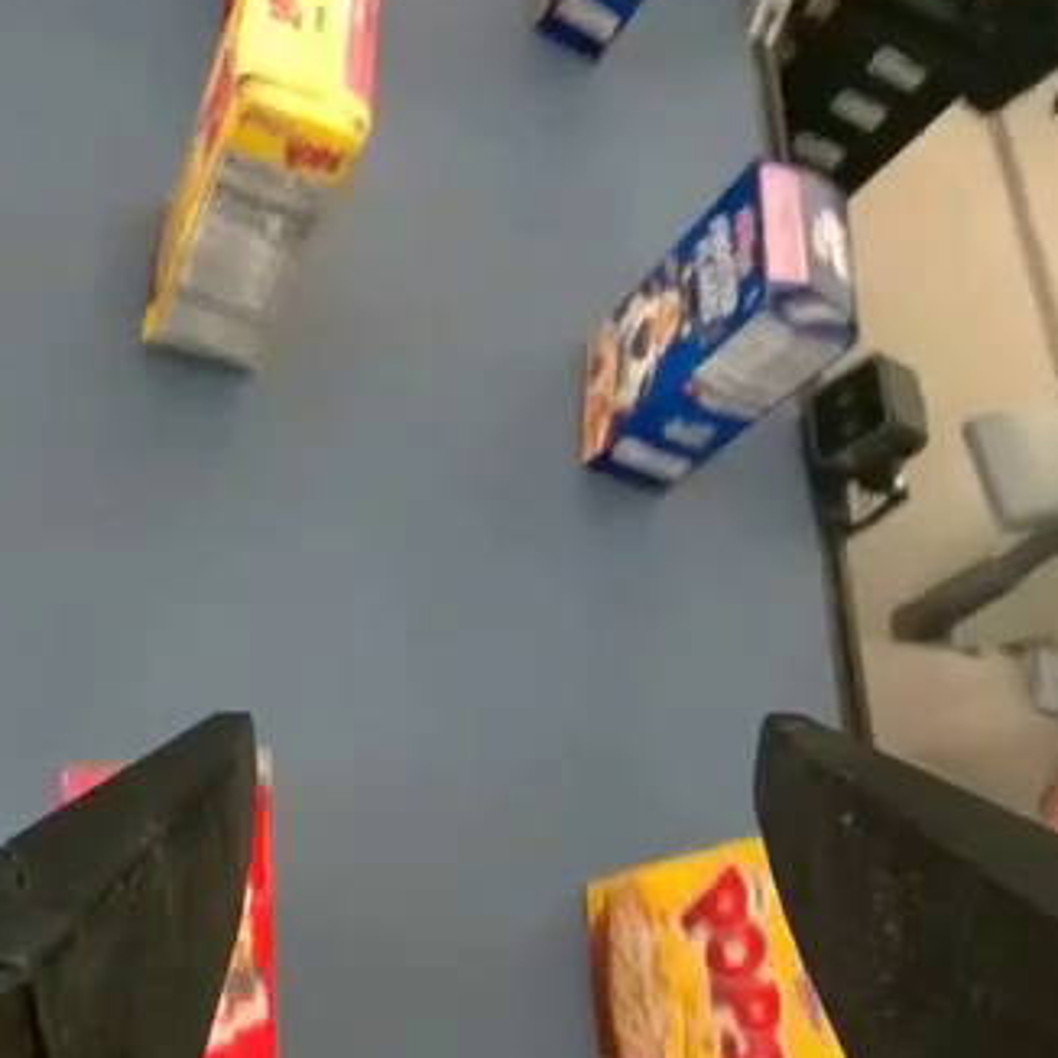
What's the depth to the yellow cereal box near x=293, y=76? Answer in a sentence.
The yellow cereal box near x=293, y=76 lies at roughly 28.9 cm from the camera.
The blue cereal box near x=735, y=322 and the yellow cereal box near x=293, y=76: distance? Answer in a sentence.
The distance separating the blue cereal box near x=735, y=322 and the yellow cereal box near x=293, y=76 is roughly 17.1 cm.
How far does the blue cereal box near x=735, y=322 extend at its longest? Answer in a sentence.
The physical length of the blue cereal box near x=735, y=322 comes to roughly 13.5 cm.
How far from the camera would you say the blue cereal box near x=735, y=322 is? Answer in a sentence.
The range from the camera to the blue cereal box near x=735, y=322 is 36.5 cm.
